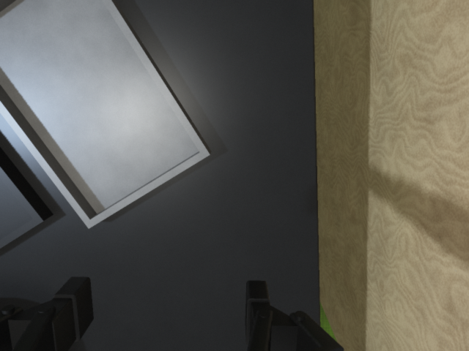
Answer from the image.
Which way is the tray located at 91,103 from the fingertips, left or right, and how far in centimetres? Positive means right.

-10.2

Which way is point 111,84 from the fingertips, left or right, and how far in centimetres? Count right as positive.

-8.3

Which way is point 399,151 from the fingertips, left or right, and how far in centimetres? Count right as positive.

20.6

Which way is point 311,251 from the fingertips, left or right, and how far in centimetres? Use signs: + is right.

11.4

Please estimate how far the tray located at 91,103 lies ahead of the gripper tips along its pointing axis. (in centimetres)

16.9

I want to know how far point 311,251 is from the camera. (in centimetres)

35.1

